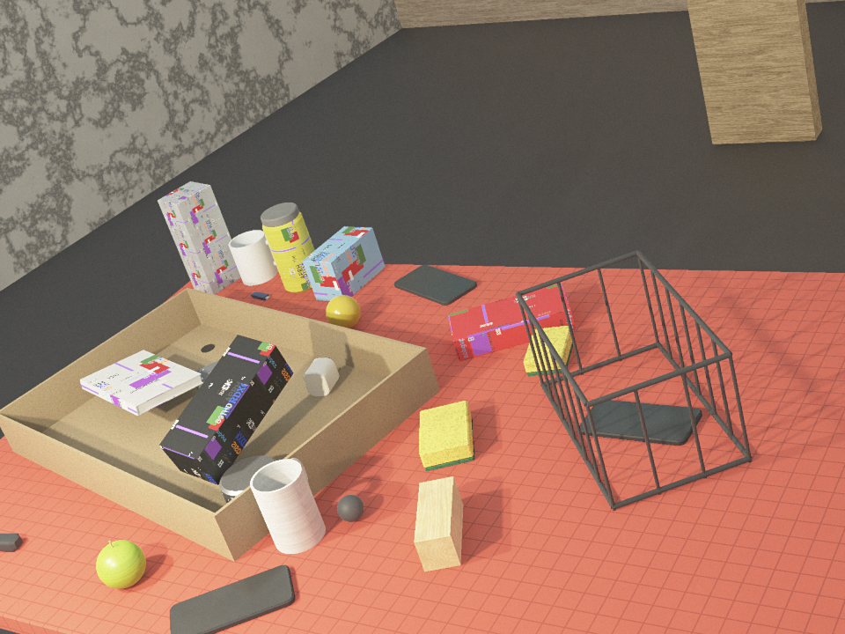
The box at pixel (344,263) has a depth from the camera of 7.0 feet.
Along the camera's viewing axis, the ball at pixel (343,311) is 6.7 feet out.
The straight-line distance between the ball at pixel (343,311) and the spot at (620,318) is 1.5 feet.
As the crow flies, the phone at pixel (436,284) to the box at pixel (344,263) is 0.5 feet.
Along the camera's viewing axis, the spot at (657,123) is 13.3 feet out.
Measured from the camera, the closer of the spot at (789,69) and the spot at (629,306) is the spot at (629,306).
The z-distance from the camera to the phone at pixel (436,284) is 6.9 feet.
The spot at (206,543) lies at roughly 5.4 feet from the camera.
